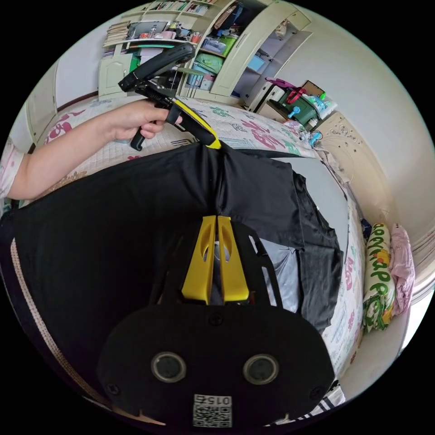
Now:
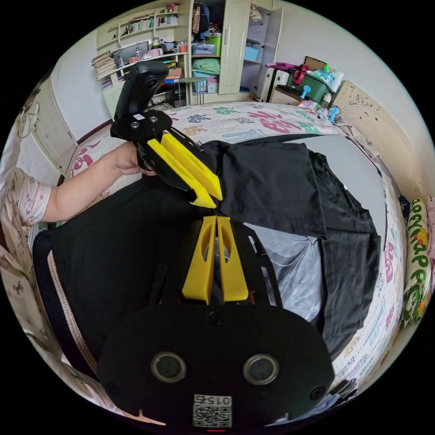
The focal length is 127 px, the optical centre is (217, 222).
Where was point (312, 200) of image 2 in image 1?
[294, 217]
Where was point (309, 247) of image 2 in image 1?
[289, 256]
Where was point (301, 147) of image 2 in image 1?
[287, 166]
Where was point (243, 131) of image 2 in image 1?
[237, 138]
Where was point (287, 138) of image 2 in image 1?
[274, 155]
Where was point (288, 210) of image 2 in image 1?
[276, 222]
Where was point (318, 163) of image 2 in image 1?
[298, 184]
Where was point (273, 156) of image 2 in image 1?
[265, 170]
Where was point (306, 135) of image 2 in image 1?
[289, 154]
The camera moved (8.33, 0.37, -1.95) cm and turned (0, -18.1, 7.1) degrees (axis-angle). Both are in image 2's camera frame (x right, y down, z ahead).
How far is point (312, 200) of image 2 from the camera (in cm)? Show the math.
Same point in image 1: (294, 217)
Lens distortion: too large to triangulate
Estimated depth ≈ 30.5 cm
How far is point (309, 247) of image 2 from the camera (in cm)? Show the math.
Same point in image 1: (289, 256)
Lens distortion: too large to triangulate
Estimated depth ≈ 26.2 cm
